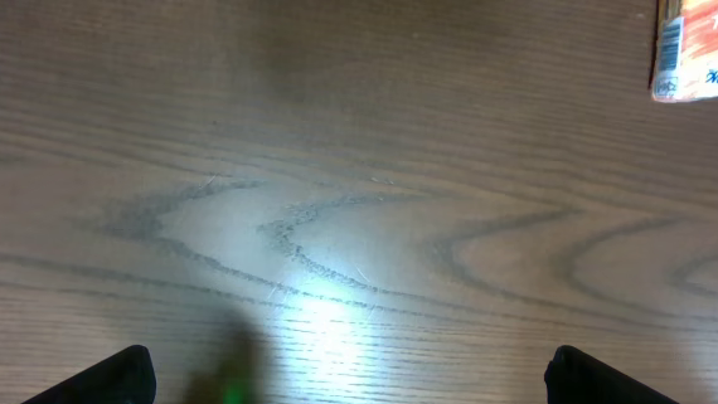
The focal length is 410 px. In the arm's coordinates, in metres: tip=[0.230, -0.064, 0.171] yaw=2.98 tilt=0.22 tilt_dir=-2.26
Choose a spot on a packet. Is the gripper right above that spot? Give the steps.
Packet: at (700, 56)
Where the gripper would land: (313, 206)
Gap right in the image: about 0.228 m
Gap up in the image: about 0.096 m
Image right, in the arm's axes = (cos(yaw), sin(yaw)) = (cos(2.98), sin(2.98)) = (-0.987, 0.161)
Image up, in the arm's axes = (-sin(yaw), cos(yaw)) = (-0.161, -0.987)
Move = gap right * image right + gap up * image up = 0.228 * (-0.987, 0.161) + 0.096 * (-0.161, -0.987) = (-0.240, -0.058) m
Target = tip + move = (0.230, -0.064) + (-0.240, -0.058) = (-0.010, -0.122) m
Length of the move = sqrt((-0.240)^2 + (-0.058)^2) = 0.247 m
Lined up (within 0.02 m)? 0.247 >= 0.02, so no
